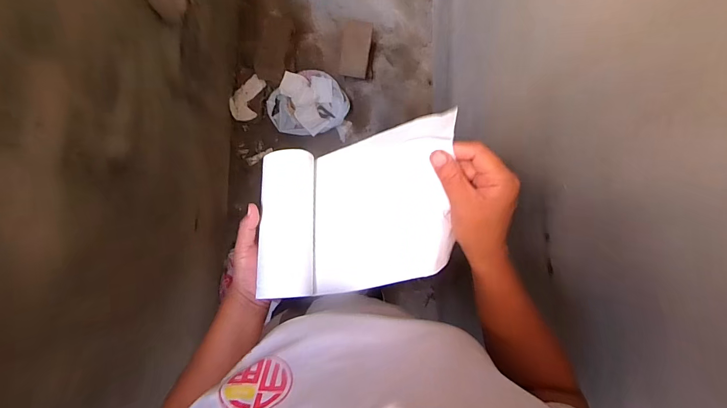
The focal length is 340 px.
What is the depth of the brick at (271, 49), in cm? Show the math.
Edge pixels: (280, 15), (265, 81)
Actual size ~ 28.0 cm
Size in the image = sqrt((280 - 265)**2 + (81 - 15)**2) = 68 px
Depth = focal length * actual size / size in the image = 340 * 28.0 / 68 = 140.0 cm
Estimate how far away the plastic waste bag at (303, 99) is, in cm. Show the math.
Edge pixels: (265, 103), (350, 103)
Actual size ~ 37.1 cm
Size in the image = 350 - 265 = 85 px
Depth = focal length * actual size / size in the image = 340 * 37.1 / 85 = 148.4 cm
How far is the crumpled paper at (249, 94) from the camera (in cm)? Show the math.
Edge pixels: (253, 74), (240, 121)
Actual size ~ 21.7 cm
Size in the image = sqrt((253 - 240)**2 + (121 - 74)**2) = 49 px
Depth = focal length * actual size / size in the image = 340 * 21.7 / 49 = 150.6 cm
